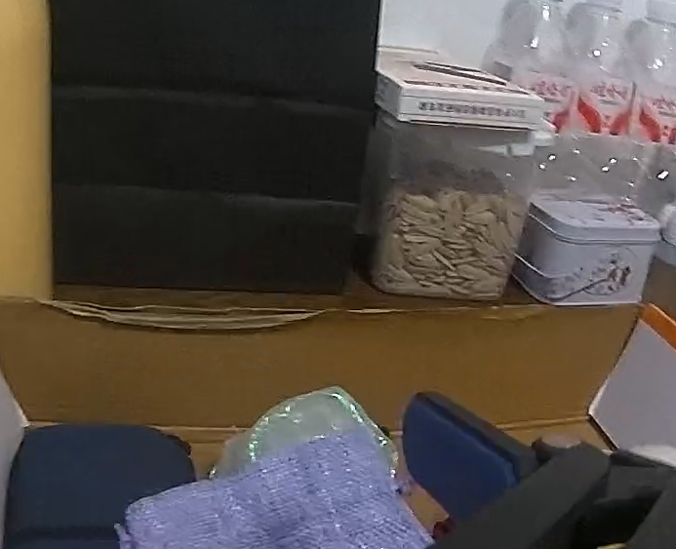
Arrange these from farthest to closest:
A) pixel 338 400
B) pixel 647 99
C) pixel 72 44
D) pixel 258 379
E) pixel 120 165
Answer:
pixel 647 99 > pixel 120 165 > pixel 72 44 > pixel 258 379 > pixel 338 400

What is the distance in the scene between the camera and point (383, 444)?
253mm

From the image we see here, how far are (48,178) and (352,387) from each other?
182 mm

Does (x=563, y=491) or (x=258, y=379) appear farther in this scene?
(x=258, y=379)

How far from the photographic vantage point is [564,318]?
344mm

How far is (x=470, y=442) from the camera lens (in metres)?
0.122

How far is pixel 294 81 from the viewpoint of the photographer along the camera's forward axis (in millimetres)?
429

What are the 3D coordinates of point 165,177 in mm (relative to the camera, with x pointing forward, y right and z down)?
(438, -106, -60)

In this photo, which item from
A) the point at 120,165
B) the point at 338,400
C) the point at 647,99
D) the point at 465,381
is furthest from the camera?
the point at 647,99

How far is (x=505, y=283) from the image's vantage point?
1.759ft

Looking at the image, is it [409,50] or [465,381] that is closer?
[465,381]

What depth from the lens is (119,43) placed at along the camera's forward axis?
404mm

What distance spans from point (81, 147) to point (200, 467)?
0.725 ft

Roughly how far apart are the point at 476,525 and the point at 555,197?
0.495 m

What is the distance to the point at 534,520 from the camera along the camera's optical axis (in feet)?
0.273

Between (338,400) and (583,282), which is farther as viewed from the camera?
(583,282)

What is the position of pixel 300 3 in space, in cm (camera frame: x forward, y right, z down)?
(41.1, -1.8, -15.9)

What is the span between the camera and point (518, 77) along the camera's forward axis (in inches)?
21.20

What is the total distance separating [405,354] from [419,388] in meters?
0.022

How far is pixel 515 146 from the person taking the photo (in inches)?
17.64

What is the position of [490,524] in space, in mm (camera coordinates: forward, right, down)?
(82, 19, 29)

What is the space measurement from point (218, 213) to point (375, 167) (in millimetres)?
109

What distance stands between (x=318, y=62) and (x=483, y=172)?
0.129 m
